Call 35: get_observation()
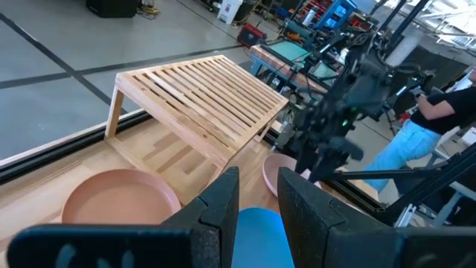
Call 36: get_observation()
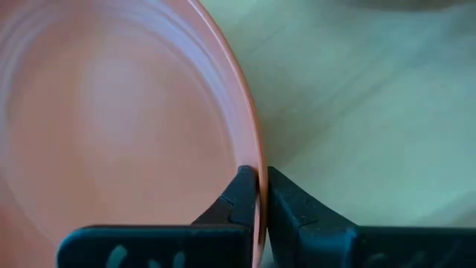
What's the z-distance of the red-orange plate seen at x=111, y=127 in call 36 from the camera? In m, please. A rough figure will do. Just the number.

0.14

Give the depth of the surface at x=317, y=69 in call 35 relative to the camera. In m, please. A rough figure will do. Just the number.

1.91

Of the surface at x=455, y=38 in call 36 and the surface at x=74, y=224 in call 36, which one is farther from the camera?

surface at x=74, y=224 in call 36

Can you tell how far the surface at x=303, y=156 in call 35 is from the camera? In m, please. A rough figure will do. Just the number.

0.53

